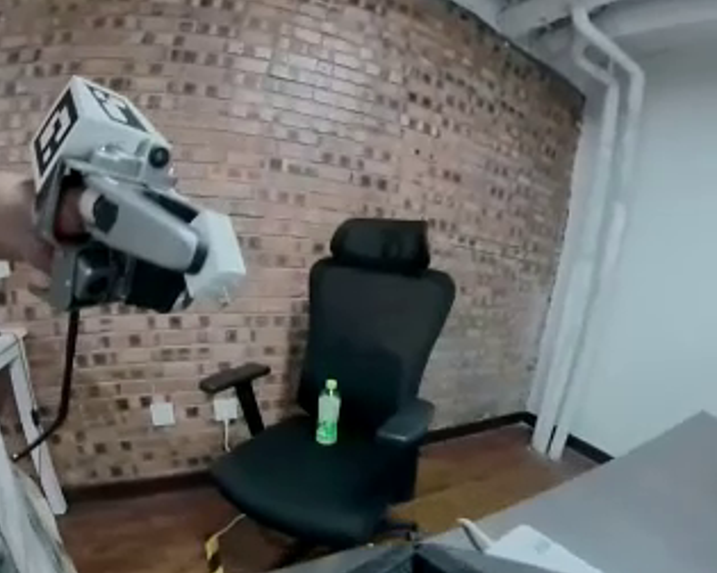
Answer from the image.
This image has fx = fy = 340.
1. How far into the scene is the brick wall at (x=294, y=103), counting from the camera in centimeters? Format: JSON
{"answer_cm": 130}
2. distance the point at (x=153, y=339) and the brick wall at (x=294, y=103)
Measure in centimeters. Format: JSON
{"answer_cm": 100}
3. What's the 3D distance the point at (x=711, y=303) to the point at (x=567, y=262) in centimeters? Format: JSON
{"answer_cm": 89}
